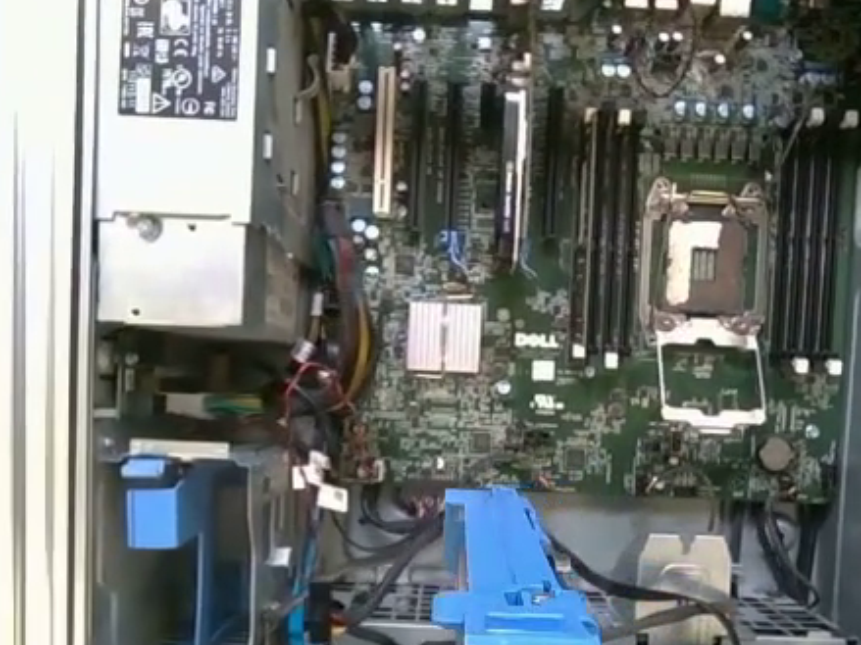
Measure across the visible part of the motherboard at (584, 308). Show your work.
True size: about 30.1 cm
Endpoints: (578, 491), (596, 1)
Apparent size = sqrt((596 - 578)^2 + (491 - 1)^2) = 490 px
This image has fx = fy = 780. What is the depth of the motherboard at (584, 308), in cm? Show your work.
Distance from the camera = focal length * true size / apparent size = 780 * 30.1 / 490 = 47.9 cm
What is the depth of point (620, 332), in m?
0.479
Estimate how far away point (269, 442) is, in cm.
41.5
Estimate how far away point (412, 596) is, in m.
0.473
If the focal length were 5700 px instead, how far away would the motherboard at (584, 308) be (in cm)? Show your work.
Distance from the camera = focal length * true size / apparent size = 5700 * 30.1 / 490 = 350.1 cm
